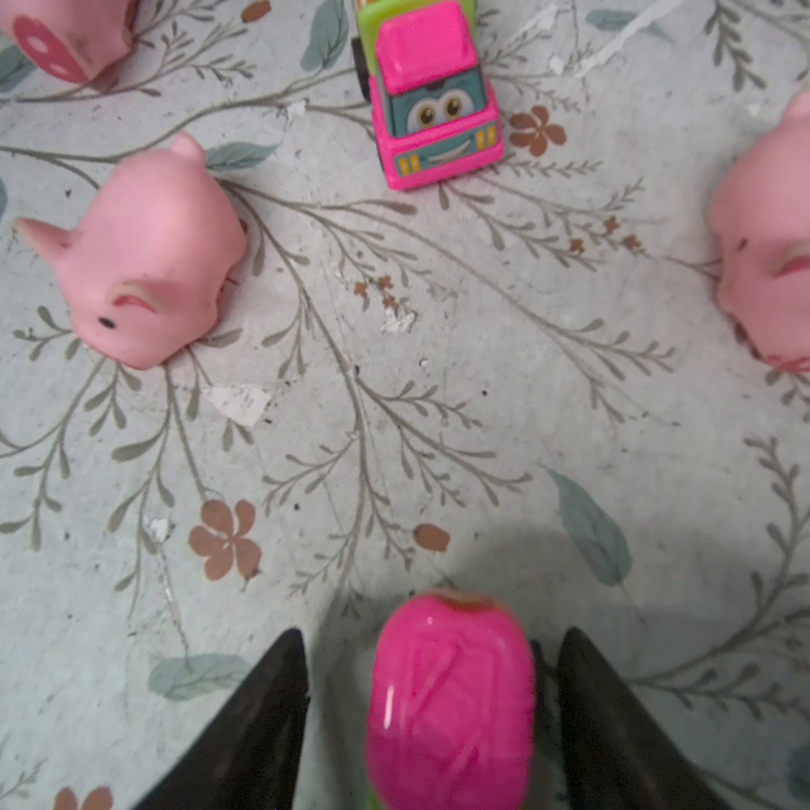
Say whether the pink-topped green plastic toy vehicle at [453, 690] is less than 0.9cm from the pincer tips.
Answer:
no
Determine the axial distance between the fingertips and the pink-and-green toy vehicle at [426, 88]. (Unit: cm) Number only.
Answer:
5
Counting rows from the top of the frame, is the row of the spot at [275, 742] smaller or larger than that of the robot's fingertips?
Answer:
larger
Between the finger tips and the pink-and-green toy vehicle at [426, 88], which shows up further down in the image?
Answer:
the finger tips
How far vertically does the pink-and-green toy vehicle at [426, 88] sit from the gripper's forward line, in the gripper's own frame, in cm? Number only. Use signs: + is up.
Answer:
10
